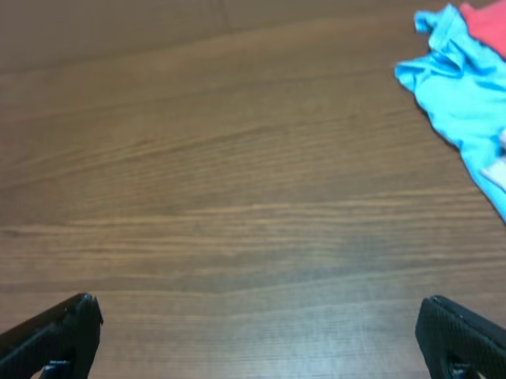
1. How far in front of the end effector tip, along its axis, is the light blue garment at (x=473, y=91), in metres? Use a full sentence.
Looking down the gripper's axis, the fingertips are behind the light blue garment by 0.323 meters.
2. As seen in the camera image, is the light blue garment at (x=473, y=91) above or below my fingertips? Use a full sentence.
In the camera image, the light blue garment at (x=473, y=91) is above the fingertips.
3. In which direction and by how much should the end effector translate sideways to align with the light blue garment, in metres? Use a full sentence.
Taken left-right from the claw, the light blue garment is located 0.240 meters right.
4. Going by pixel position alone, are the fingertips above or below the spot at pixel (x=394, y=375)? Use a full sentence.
The fingertips appear above the spot at pixel (x=394, y=375) in the image.
